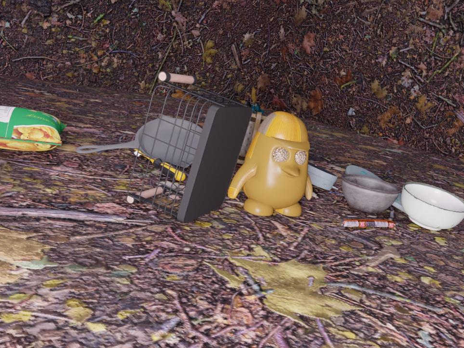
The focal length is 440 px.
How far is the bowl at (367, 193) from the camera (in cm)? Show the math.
Opposite edges: (341, 180), (400, 192)
Physical size across the view ~ 14.5 cm
Size in pixels = sqrt((400 - 341)**2 + (192 - 180)**2) = 60 px
Depth = focal length * physical size / size in pixels = 440 * 14.5 / 60 = 106.3 cm
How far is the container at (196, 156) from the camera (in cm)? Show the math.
Opposite edges: (194, 76), (149, 204)
Physical size across the view ~ 24.2 cm
Size in pixels = sqrt((194 - 149)**2 + (204 - 76)**2) = 136 px
Depth = focal length * physical size / size in pixels = 440 * 24.2 / 136 = 78.3 cm
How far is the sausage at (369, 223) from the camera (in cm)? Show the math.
Opposite edges: (342, 223), (395, 223)
Physical size across the view ~ 11.0 cm
Size in pixels = 395 - 342 = 53 px
Depth = focal length * physical size / size in pixels = 440 * 11.0 / 53 = 91.3 cm
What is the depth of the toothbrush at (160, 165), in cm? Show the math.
Opposite edges: (134, 149), (184, 179)
Physical size across the view ~ 13.8 cm
Size in pixels = sqrt((184 - 134)**2 + (179 - 149)**2) = 58 px
Depth = focal length * physical size / size in pixels = 440 * 13.8 / 58 = 104.7 cm
